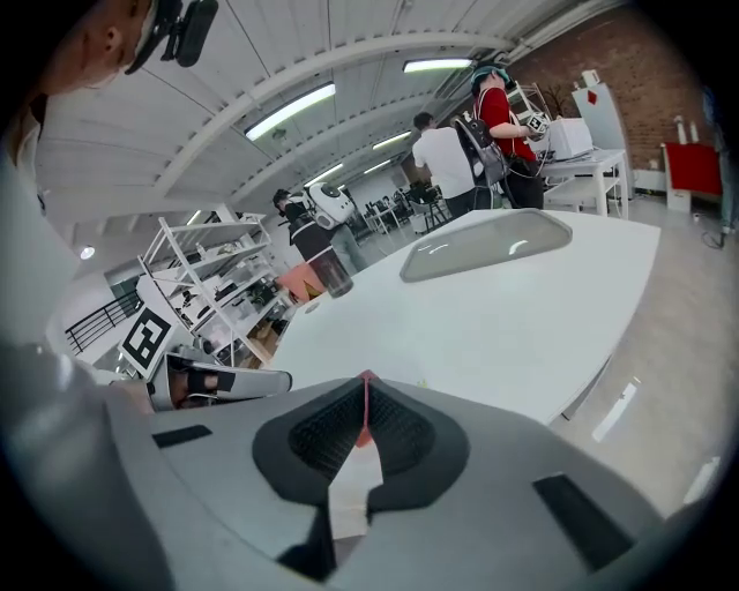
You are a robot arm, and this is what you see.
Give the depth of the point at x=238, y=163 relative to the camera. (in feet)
Approx. 7.0 feet

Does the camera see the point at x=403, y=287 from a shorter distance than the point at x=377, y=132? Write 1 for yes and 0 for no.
1

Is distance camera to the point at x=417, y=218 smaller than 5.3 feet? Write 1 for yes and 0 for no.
0

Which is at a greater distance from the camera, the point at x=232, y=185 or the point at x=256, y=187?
The point at x=256, y=187

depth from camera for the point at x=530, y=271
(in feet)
Approx. 0.7 feet

